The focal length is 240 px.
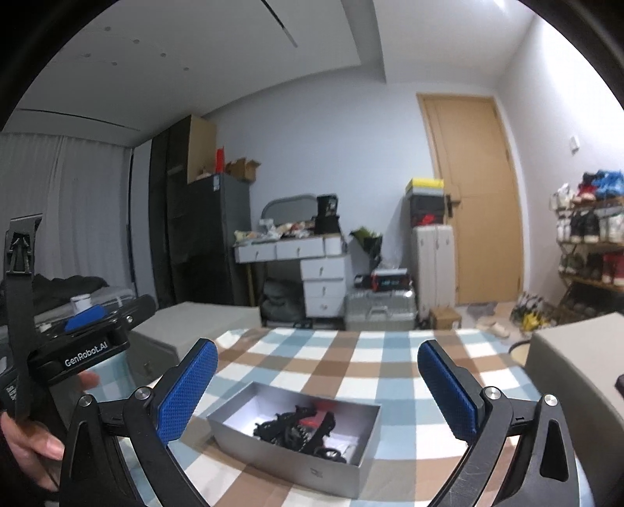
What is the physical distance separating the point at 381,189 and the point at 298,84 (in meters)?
1.567

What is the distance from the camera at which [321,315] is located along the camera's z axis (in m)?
1.898

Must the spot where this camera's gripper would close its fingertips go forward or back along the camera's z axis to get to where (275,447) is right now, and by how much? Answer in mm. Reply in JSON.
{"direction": "forward", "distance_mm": 51}

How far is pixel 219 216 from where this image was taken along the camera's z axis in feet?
6.544

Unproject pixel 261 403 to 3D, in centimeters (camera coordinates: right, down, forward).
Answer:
(-8.3, 19.3, 30.5)

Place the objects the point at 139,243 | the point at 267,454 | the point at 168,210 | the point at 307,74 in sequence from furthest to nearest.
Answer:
the point at 139,243 → the point at 168,210 → the point at 307,74 → the point at 267,454

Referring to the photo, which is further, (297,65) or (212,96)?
(212,96)

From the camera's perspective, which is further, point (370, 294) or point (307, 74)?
point (307, 74)

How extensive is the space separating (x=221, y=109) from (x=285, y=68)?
1.108 metres

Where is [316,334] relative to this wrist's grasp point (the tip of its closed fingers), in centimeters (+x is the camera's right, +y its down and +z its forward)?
(-0.8, 13.8, 51.3)

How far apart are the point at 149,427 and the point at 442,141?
2.508 meters

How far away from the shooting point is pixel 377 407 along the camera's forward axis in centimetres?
23.4

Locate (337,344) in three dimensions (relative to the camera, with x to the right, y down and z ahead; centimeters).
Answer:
(4.5, 17.8, 56.5)

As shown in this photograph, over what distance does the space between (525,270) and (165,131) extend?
435.3 centimetres

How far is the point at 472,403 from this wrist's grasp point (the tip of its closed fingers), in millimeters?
87

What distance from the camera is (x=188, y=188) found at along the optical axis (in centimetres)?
207.2

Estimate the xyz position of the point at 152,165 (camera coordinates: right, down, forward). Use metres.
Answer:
(-2.099, -1.327, 2.290)

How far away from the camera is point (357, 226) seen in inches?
85.29

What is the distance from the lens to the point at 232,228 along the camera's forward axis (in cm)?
211.2

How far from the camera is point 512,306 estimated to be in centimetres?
166.4

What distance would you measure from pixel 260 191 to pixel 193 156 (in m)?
0.886

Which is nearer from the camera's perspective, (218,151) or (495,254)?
(495,254)

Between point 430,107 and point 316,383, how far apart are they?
2555 millimetres

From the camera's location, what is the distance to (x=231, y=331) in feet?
2.104

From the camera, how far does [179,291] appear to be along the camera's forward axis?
7.700 feet

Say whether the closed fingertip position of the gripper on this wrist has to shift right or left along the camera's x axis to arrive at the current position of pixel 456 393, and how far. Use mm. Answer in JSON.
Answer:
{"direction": "right", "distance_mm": 49}

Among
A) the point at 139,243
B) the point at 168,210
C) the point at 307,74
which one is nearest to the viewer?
the point at 307,74
